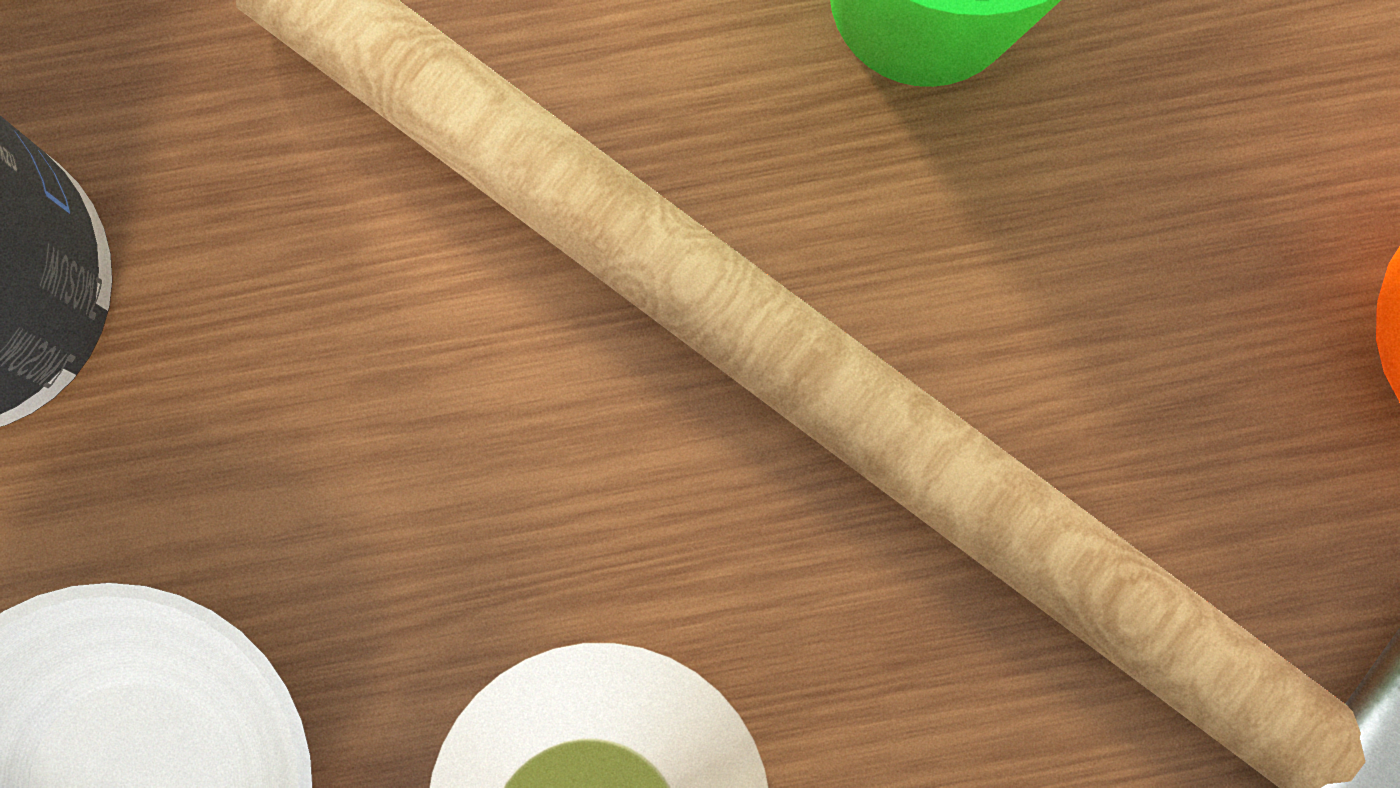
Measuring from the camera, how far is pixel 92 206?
0.574 meters

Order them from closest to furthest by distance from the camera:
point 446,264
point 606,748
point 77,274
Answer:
point 606,748 < point 77,274 < point 446,264

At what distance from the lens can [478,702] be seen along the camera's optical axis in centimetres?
43.0

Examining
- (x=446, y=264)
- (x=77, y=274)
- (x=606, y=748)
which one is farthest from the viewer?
(x=446, y=264)

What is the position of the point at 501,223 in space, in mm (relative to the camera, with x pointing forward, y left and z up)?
(582, 48, 42)

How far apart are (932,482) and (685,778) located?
16.4 centimetres

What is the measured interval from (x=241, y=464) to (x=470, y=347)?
0.203ft

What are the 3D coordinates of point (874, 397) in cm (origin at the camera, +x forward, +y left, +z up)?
(55.2, -4.0, -0.1)

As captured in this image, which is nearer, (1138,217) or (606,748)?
(606,748)

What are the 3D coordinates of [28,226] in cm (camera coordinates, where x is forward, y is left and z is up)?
(50.1, 14.1, 3.5)

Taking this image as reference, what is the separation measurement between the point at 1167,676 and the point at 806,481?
97 mm

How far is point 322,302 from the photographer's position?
1.900ft

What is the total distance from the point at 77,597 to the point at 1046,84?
26.1cm

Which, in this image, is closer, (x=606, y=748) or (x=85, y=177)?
(x=606, y=748)

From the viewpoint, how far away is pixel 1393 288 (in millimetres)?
545

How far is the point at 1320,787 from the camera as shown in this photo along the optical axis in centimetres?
54.4

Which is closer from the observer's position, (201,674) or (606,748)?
(606,748)

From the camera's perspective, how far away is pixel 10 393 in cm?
54.5

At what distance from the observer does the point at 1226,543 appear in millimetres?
574

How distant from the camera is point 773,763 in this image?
0.567m

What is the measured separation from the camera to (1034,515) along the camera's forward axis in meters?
0.549

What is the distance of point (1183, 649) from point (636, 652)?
0.547ft

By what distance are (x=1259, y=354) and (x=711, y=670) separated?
0.503 ft
